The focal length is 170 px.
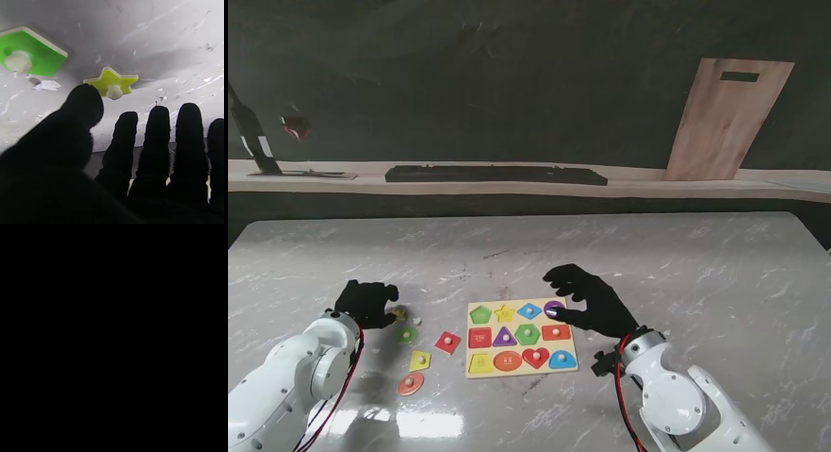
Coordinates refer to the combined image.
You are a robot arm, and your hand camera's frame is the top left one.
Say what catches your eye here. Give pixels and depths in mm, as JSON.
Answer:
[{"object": "star", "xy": [111, 82], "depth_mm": 139}, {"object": "small white scrap", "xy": [46, 84], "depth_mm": 150}]

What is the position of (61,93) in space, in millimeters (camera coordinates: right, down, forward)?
(-45, -18, 163)

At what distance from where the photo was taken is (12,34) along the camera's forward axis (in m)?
0.095

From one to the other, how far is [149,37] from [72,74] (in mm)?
66

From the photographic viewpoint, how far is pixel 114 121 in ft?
0.801

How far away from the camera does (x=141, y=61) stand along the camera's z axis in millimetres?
124

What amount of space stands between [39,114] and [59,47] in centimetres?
11.9

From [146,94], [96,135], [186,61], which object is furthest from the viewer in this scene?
[96,135]

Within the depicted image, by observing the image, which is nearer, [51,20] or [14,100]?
[51,20]

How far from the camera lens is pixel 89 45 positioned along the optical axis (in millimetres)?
108

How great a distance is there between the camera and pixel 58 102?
0.596 feet

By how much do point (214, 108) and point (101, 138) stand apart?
0.217m

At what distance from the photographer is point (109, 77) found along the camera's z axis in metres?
0.135

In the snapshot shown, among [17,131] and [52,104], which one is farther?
[17,131]

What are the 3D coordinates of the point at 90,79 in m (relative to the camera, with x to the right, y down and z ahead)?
(-0.017, -0.027, 0.142)

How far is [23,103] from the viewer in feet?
0.594

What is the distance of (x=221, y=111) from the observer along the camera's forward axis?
0.226m

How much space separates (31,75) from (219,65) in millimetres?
148
